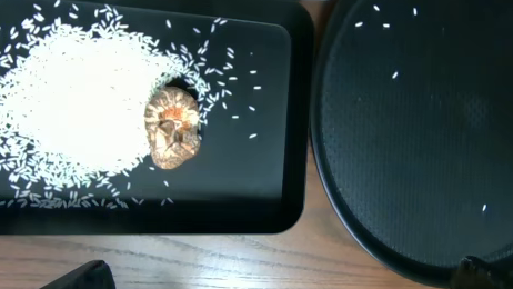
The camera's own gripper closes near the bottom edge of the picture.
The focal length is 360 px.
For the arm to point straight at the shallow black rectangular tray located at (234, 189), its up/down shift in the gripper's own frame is 0.101 metres down.
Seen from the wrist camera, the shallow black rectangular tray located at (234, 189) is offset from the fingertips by 0.044 metres left.
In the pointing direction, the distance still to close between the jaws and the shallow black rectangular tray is 0.203 metres.
